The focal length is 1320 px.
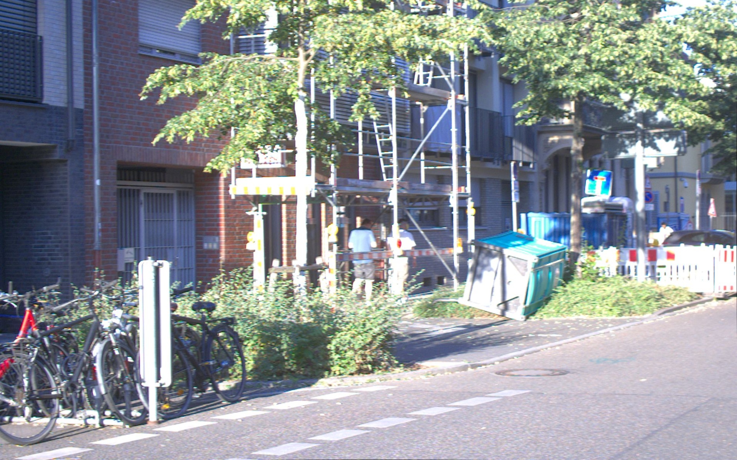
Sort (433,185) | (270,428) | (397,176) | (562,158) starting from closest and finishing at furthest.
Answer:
(270,428) → (397,176) → (433,185) → (562,158)

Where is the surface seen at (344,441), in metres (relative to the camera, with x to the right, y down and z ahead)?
(-0.16, 1.56, 9.55)

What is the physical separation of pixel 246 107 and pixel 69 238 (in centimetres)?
643

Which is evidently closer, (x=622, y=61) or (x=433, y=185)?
(x=622, y=61)

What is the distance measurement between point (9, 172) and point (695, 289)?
14.6 meters

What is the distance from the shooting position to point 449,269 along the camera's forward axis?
3243cm

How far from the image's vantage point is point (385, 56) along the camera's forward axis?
14.6 meters

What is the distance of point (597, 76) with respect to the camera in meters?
23.5

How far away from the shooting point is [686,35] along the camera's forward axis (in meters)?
22.3

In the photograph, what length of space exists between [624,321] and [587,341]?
4151 mm

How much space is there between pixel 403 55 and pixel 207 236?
10.5 meters

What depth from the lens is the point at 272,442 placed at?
972 cm

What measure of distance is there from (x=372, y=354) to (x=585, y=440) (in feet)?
15.1

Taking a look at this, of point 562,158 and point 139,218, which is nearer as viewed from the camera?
point 139,218

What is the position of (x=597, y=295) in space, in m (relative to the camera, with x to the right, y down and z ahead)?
(4.14, 1.25, 23.49)

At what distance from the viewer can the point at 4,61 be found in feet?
60.3

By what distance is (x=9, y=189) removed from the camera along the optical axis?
20.2 m

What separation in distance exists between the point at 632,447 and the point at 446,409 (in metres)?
2.60

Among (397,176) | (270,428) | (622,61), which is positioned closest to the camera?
(270,428)

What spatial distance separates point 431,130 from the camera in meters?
30.2

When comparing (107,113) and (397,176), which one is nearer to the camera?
(107,113)

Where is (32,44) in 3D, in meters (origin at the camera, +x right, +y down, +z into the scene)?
(-4.80, -2.58, 18.91)

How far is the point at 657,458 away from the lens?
8.49 m
